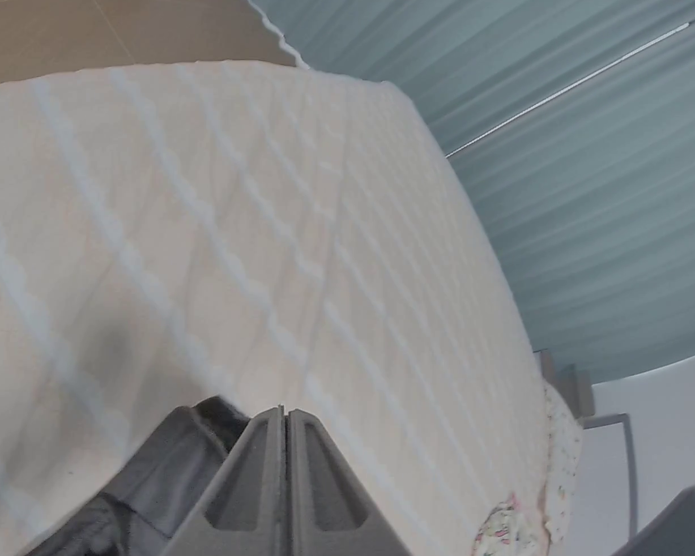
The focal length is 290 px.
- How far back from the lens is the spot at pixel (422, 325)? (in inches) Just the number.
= 18.8
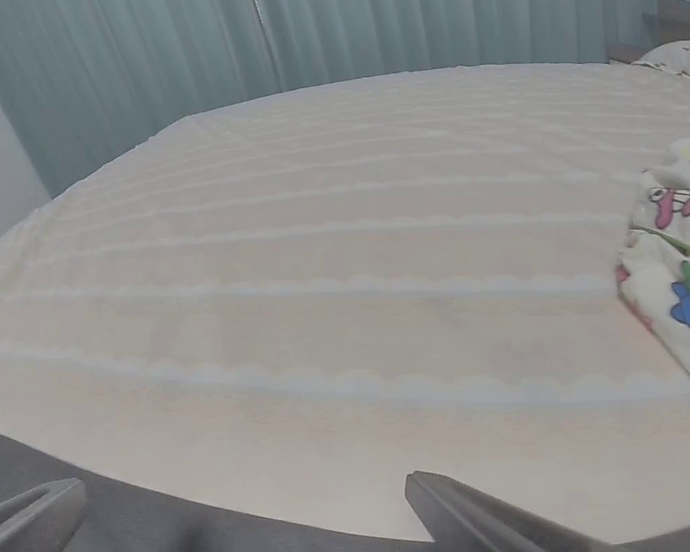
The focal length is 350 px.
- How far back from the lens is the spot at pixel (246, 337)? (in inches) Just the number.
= 8.0
